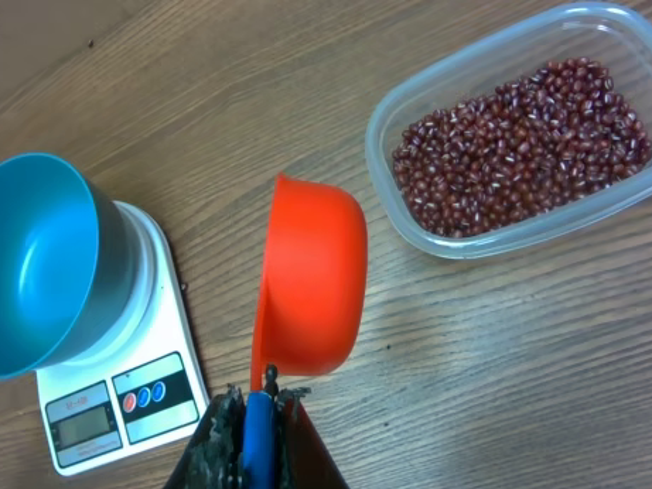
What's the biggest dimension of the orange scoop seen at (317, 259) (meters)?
0.053m
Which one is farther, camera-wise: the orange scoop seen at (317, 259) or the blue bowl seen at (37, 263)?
the blue bowl
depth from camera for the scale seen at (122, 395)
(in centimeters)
36.9cm
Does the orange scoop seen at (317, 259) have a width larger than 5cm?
no
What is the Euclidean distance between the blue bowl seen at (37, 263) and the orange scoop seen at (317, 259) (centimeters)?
36.3cm
